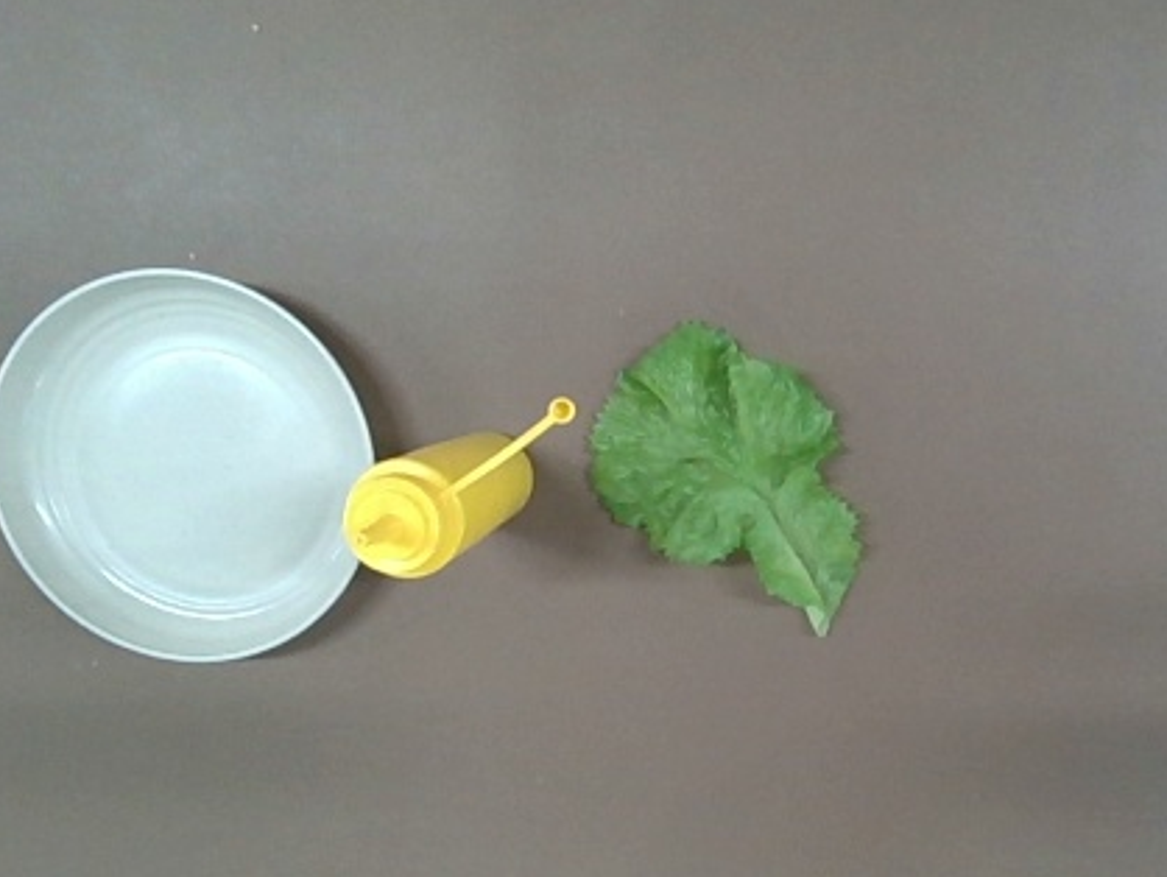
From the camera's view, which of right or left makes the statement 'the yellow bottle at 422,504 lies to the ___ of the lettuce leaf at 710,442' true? Left.
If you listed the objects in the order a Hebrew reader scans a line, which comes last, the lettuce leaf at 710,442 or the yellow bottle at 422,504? The yellow bottle.
